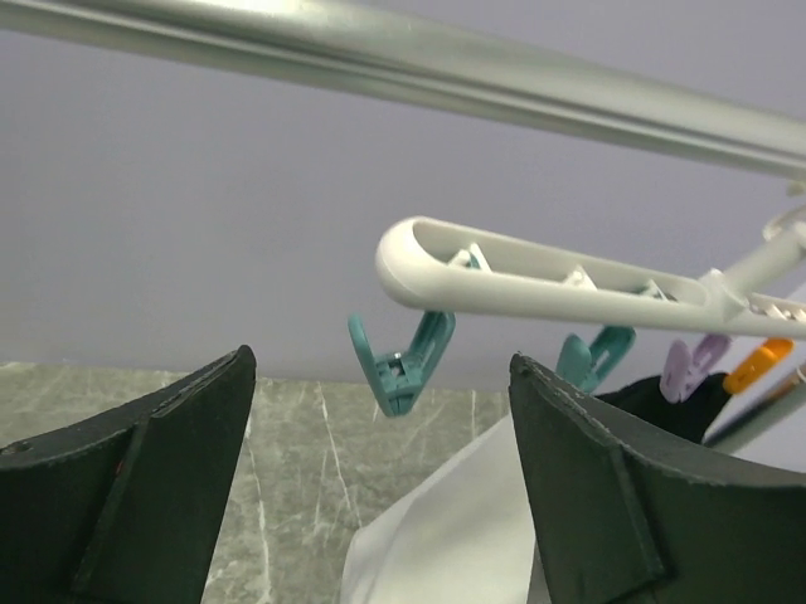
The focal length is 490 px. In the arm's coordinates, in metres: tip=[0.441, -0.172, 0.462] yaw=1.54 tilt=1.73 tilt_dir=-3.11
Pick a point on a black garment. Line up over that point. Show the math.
Black garment: at (686, 418)
Spot straight below the gripper: (381, 363)
Gap right in the image ≈ 0.260 m
Gap up in the image ≈ 0.115 m (measured parallel to the ground, though from here the point appears below the landing spot)
Image right, in the arm's axes = (cos(yaw), sin(yaw)) = (cos(1.54), sin(1.54)) = (0.031, 1.000)
Image up, in the arm's axes = (-sin(yaw), cos(yaw)) = (-1.000, 0.031)
Move = gap right × image right + gap up × image up = 0.260 × (0.031, 1.000) + 0.115 × (-1.000, 0.031) = (-0.107, 0.264) m
Target = tip + move = (0.441, -0.172) + (-0.107, 0.264) = (0.334, 0.092) m
Length of the move = √((-0.107)² + 0.264²) = 0.285 m
Lined up already (within 0.02 m)? 0.285 ≥ 0.02, so no
